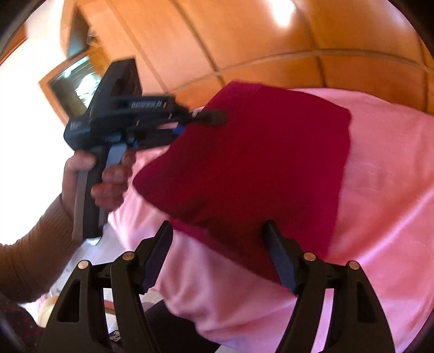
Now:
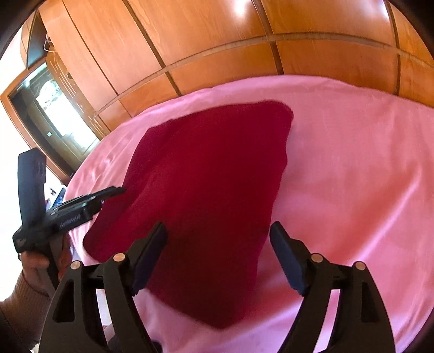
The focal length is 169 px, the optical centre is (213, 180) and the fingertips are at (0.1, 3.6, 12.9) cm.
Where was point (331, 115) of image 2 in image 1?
[366, 127]
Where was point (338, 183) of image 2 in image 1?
[372, 184]
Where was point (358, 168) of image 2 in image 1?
[388, 172]
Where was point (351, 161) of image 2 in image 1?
[382, 167]
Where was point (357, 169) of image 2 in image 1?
[388, 173]
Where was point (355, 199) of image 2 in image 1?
[385, 197]
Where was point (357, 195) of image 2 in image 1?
[387, 194]
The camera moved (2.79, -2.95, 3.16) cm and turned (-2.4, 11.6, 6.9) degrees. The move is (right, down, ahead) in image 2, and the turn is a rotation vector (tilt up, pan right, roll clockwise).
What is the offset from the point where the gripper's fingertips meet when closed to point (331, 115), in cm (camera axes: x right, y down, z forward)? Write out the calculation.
Match in image 1: (366, 127)
Lens distortion: too large to triangulate
Depth by eye ≈ 22.2 cm
Right of the camera ≈ 20.2 cm
Down from the camera ≈ -11.2 cm
Offset = (right, down, depth) − fingertips = (20.2, -11.2, 22.2) − (0.1, 3.6, 12.9) = (20.1, -14.8, 9.3) cm
Would the fingertips close on that exact spot? no
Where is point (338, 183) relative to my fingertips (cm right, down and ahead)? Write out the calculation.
Match in image 1: (372, 184)
Lens distortion: too large to triangulate
Depth by eye ≈ 15.2 cm
Right of the camera ≈ 14.0 cm
Down from the camera ≈ 0.3 cm
Offset = (right, down, depth) − fingertips = (14.0, 0.3, 15.2) − (0.1, 3.6, 12.9) = (13.9, -3.3, 2.3) cm
Would the fingertips close on that exact spot? no
